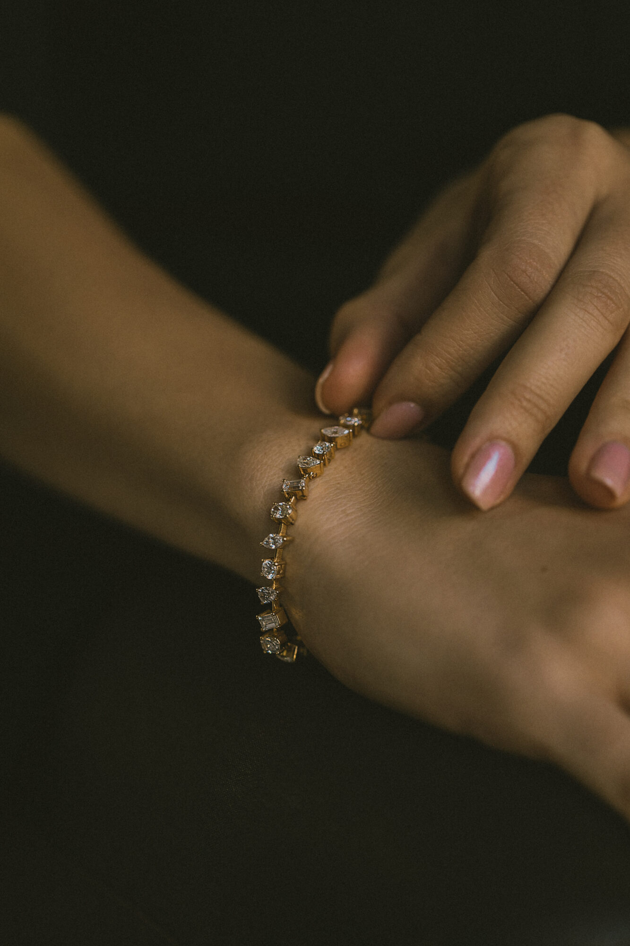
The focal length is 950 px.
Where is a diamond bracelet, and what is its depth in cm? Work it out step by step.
Location: (287, 517)
Edge pixels: (262, 648), (355, 407)
Size in the image = √((355 - 262)² + (648 - 407)²) = 258 px
Real size ≈ 5.0 cm
Depth = focal length · real size / size in the image = 950 · 5.0 / 258 = 18.4 cm
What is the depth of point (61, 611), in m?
0.202
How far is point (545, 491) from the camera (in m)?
0.179
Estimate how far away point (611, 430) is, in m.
0.171
